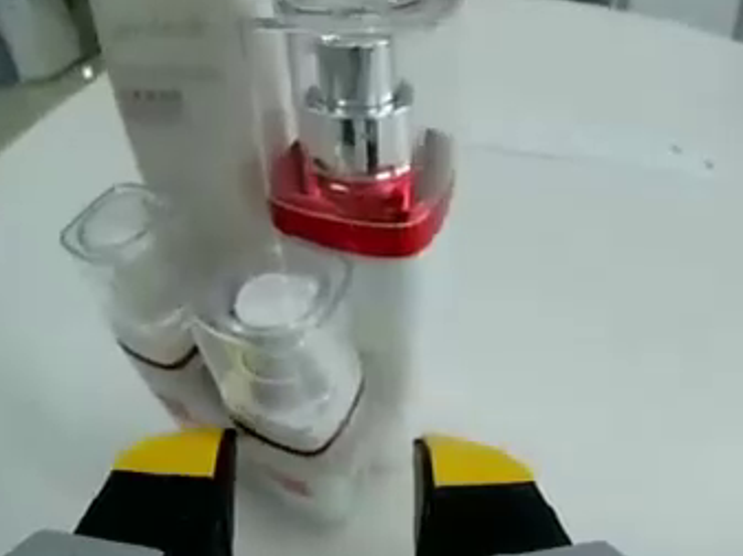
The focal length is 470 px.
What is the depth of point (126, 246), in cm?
10.8
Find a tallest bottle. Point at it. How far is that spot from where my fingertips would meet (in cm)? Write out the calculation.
Where the fingertips would meet: at (359, 411), depth ≈ 12.8 cm
Tallest bottle: at (351, 54), depth ≈ 8.0 cm
Ahead = object depth - fingertip depth = 8.0 - 12.8 = -4.8 cm
Right of the fingertips ≈ -0.6 cm
Down from the fingertips ≈ -8.5 cm
Distance = √(ahead² + right² + down²) = √((-4.8)² + (-0.6)² + (-8.5)²) = 9.8 cm
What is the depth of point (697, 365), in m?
0.17
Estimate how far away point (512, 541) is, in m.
0.06
